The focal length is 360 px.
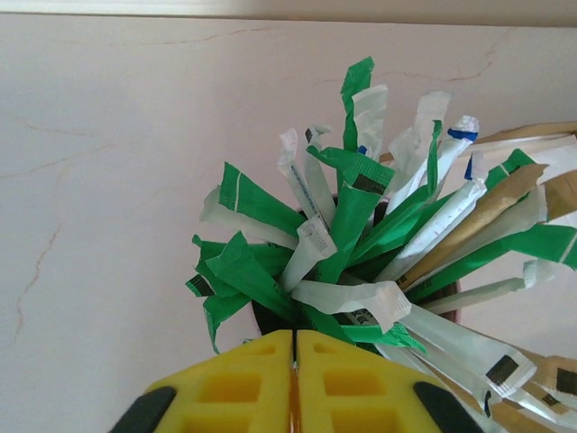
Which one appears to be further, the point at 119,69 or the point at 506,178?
the point at 119,69

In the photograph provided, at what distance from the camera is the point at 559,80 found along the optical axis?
386 millimetres

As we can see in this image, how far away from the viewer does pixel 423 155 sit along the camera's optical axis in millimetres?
120

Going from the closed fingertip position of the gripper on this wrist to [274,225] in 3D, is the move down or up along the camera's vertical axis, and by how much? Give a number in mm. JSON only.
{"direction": "up", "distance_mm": 31}

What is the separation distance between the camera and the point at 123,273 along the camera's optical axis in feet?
1.028

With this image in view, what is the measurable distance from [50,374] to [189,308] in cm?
12.5

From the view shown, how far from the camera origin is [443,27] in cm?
38.5

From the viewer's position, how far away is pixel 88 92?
1.115 ft

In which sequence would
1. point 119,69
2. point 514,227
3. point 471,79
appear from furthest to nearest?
point 471,79 → point 119,69 → point 514,227

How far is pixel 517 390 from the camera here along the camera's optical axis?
11.1cm

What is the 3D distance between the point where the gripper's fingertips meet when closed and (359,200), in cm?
5.2

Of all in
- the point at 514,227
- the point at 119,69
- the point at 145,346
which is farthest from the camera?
the point at 119,69

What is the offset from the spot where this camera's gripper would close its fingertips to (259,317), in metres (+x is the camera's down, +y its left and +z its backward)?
(0.013, 0.016, -0.074)

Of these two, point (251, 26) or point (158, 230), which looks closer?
point (158, 230)

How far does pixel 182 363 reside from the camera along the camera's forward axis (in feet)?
0.999

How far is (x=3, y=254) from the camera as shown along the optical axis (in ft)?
1.009

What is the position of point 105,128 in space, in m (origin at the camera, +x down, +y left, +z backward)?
(-0.083, 0.174, -0.335)

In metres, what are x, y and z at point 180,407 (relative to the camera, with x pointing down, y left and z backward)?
(0.031, 0.018, -0.058)

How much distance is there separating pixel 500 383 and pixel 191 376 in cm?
9.8

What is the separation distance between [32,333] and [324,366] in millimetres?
327

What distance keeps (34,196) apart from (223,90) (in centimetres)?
19.9

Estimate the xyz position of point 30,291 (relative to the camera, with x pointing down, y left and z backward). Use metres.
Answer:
(0.066, 0.224, -0.304)

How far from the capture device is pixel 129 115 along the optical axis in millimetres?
339

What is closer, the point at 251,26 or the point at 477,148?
the point at 477,148

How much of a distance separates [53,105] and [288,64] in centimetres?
23.1

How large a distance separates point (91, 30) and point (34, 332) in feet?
0.953

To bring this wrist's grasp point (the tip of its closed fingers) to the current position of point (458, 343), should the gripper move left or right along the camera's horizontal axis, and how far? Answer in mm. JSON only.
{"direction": "right", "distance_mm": 59}
